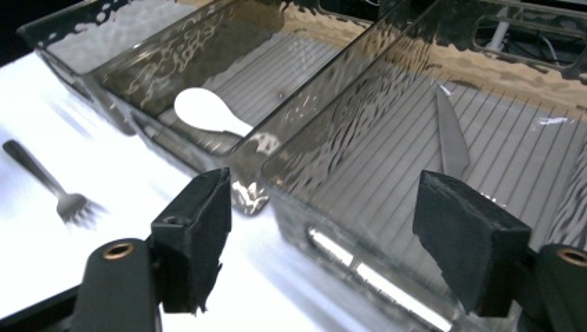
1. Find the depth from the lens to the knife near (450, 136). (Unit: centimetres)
26.1
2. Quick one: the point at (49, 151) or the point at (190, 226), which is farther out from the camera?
point at (49, 151)
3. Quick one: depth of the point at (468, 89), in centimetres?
29.7
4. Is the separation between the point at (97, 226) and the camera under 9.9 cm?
Nope
